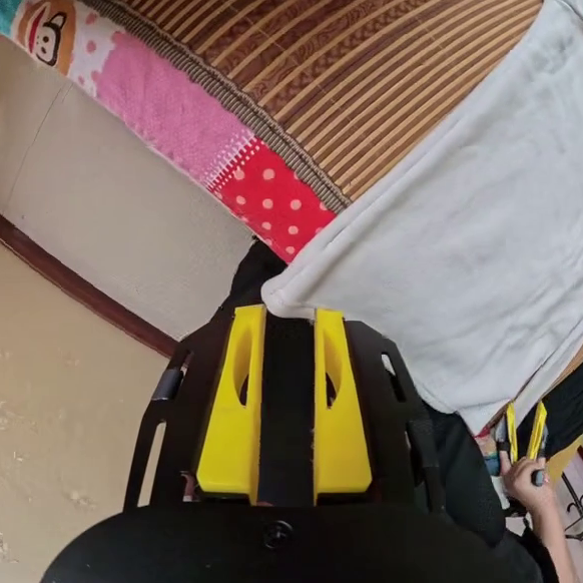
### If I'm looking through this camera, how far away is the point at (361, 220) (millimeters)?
Approximately 273 millimeters.

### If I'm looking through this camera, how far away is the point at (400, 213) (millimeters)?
Approximately 278 millimeters.

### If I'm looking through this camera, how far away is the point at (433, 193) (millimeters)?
Approximately 272 millimeters.

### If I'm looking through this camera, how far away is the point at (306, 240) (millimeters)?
Approximately 317 millimeters.

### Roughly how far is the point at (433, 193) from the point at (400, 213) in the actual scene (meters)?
Approximately 0.046 meters.

